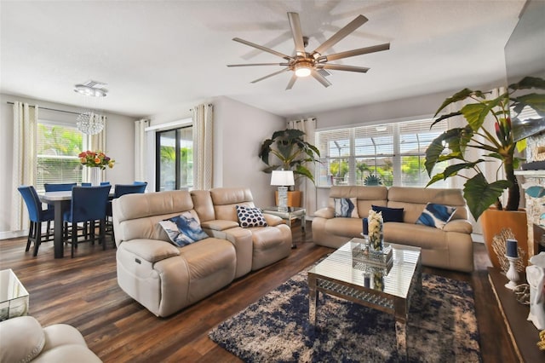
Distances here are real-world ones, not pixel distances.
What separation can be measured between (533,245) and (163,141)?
654 centimetres

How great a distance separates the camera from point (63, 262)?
311 centimetres

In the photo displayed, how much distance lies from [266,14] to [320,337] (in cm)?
268

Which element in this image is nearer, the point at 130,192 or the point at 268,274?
the point at 268,274

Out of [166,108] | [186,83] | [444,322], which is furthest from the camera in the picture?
[166,108]

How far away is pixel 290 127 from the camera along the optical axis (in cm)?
588

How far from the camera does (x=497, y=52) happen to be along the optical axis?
280 cm

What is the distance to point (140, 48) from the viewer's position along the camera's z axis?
268 cm

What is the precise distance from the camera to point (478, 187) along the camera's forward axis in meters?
2.22

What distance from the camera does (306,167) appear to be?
5.66m

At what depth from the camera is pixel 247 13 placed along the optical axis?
2111 millimetres

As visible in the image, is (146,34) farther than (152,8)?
Yes

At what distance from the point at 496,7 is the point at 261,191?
171 inches

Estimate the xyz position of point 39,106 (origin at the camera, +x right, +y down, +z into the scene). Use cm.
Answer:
(-454, -147, 458)

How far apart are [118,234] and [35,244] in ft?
6.80

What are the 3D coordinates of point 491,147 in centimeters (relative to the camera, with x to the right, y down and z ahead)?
(237, -36, 255)

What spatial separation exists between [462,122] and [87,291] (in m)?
5.76

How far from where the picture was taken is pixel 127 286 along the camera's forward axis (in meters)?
2.16

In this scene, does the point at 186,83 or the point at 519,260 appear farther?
the point at 186,83

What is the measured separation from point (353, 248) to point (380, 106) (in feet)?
11.9

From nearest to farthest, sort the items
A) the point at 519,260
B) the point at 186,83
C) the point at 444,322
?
the point at 444,322, the point at 519,260, the point at 186,83

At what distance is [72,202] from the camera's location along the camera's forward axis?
3273 millimetres

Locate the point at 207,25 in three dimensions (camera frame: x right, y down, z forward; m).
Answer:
(-0.63, -1.51, 2.27)
